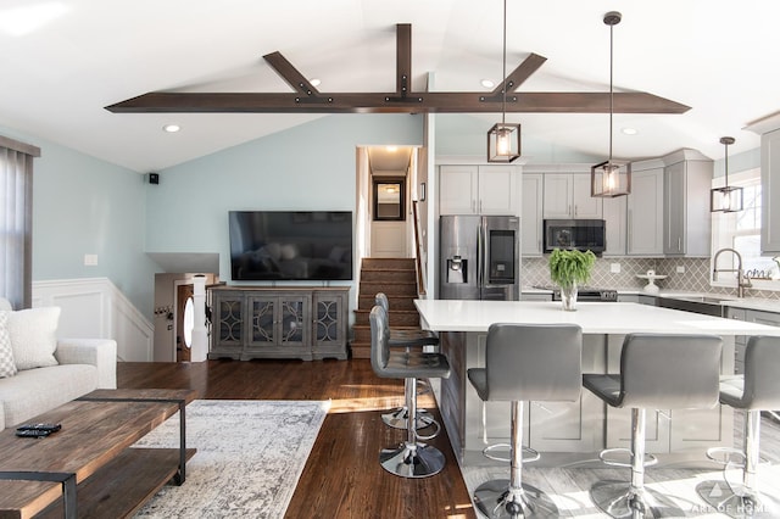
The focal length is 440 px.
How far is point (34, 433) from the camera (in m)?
1.853
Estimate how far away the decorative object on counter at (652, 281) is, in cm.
523.0
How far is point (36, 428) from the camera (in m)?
1.894
